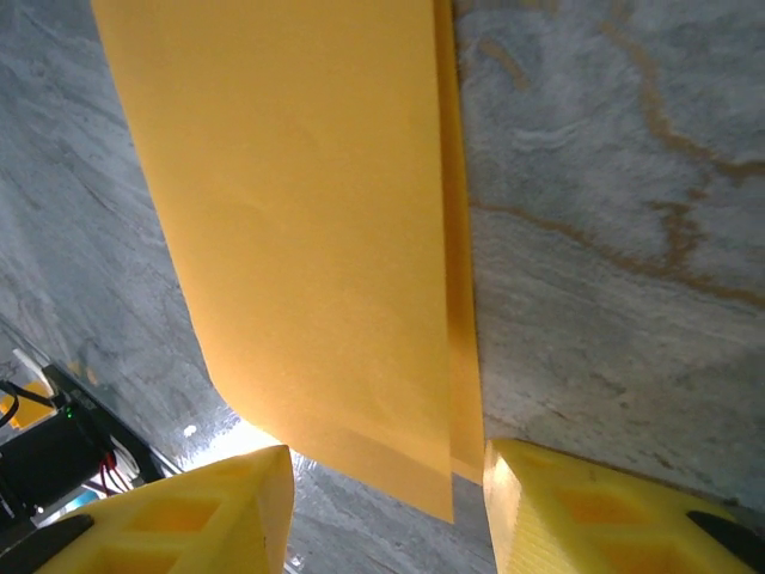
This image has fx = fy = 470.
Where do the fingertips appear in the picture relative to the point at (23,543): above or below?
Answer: Above.
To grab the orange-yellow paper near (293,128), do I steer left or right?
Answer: Left.
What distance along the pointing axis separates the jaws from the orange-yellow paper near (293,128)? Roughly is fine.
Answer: 2 centimeters.
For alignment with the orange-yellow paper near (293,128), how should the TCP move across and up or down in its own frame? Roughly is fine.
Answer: 2 centimeters to the left, then 6 centimeters up.
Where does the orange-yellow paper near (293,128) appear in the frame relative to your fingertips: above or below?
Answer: Above.
